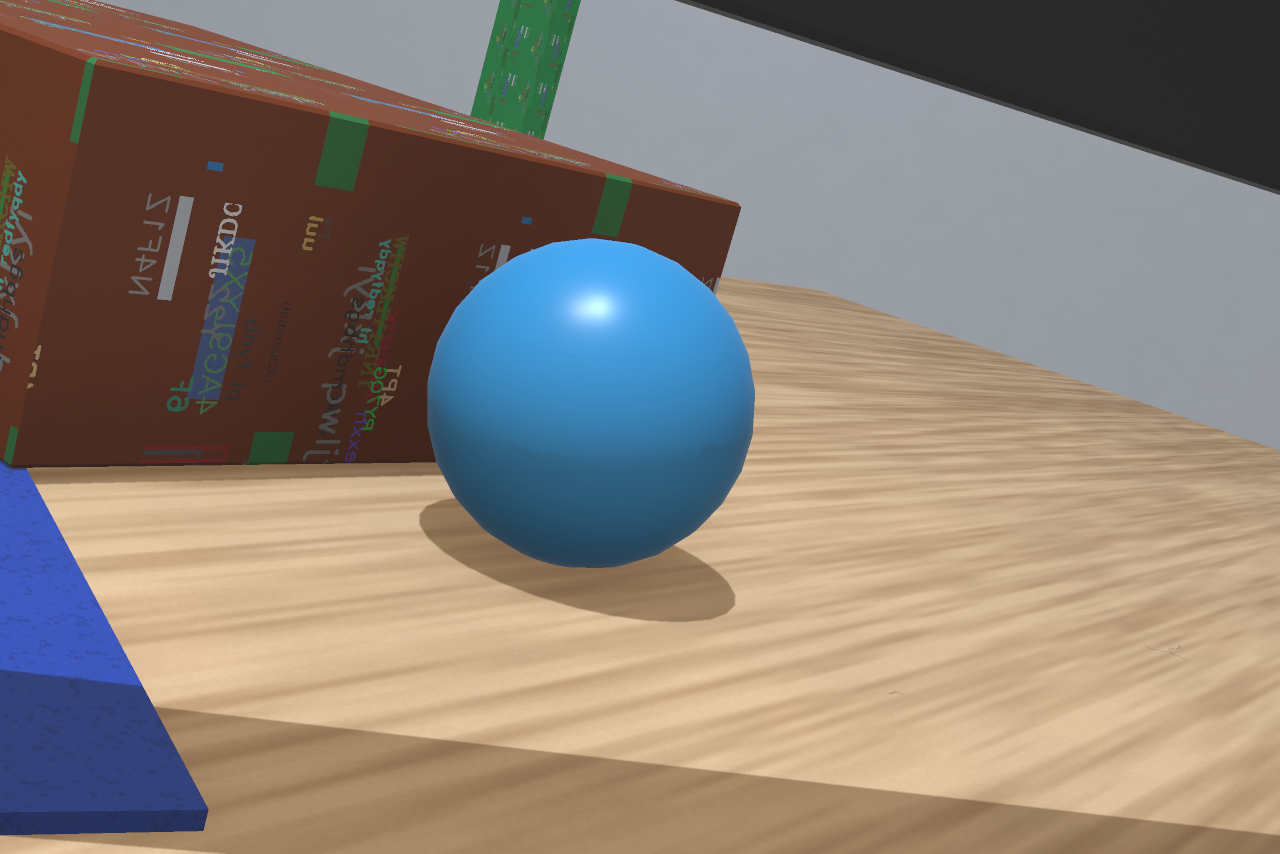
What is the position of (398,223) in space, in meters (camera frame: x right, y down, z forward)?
(-0.043, -0.036, 0.275)

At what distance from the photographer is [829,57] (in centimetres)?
314.2

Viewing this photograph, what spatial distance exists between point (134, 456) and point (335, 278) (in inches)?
1.81

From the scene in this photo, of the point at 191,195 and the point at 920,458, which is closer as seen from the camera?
the point at 191,195

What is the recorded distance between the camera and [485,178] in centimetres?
28.8

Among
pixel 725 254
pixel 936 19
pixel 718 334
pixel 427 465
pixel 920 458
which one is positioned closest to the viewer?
pixel 936 19

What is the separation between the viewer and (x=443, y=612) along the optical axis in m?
0.233

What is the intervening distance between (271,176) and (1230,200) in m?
3.168

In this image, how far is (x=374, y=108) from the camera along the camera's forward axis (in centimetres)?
30.4

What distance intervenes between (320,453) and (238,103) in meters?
0.067

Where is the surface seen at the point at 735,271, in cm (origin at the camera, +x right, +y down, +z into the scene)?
(19.9, -32.4, 323.5)

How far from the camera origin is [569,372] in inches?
9.50

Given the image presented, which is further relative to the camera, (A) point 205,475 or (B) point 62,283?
(A) point 205,475

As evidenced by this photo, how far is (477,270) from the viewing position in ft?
0.966

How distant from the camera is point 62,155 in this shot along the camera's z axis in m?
0.225

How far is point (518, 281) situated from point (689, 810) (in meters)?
0.098

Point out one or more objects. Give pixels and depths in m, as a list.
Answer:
- box (259, 243): 0.253 m

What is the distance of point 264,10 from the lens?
126.47 inches
